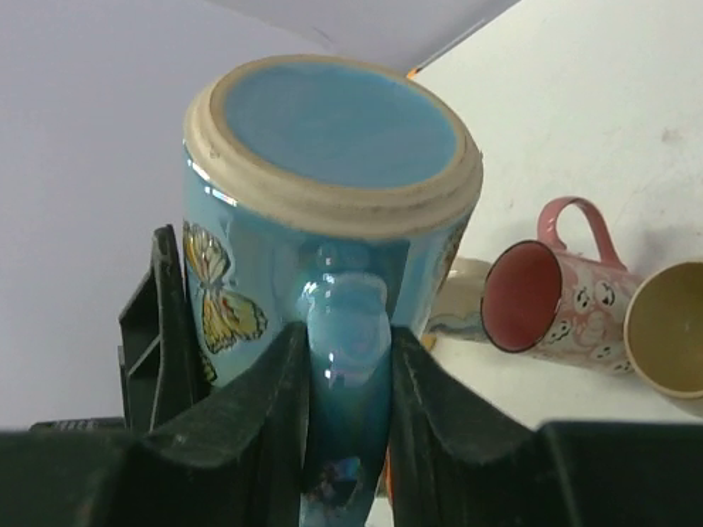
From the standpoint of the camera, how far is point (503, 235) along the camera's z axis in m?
0.623

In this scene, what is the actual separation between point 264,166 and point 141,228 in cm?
68.2

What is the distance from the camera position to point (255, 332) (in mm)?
149

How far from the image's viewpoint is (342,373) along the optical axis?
0.384 ft

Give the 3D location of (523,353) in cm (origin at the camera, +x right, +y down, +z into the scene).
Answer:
(12.4, 6.5, 39.8)

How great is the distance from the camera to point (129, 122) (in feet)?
2.503

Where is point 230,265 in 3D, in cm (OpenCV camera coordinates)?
(-3.0, 0.1, 13.8)

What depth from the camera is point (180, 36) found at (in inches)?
31.67

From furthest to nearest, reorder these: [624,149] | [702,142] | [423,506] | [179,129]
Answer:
[179,129] → [624,149] → [702,142] → [423,506]

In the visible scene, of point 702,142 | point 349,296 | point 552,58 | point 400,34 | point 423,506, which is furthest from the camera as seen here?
point 400,34

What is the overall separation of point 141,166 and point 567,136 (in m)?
0.546

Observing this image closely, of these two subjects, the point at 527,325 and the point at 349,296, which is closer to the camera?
the point at 349,296

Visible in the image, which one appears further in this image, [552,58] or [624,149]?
[552,58]

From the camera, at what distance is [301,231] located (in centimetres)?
12.6

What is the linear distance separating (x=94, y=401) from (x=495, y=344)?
1.768 feet

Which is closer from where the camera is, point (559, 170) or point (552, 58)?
point (559, 170)

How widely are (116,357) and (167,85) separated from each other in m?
0.382

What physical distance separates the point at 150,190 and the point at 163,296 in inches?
25.16

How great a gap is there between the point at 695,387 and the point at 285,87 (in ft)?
1.055

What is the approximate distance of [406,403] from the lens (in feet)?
0.326

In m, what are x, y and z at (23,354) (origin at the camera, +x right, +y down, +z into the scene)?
(-0.401, 0.112, 0.683)

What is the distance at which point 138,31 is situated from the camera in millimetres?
778

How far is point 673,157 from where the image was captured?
1.481ft
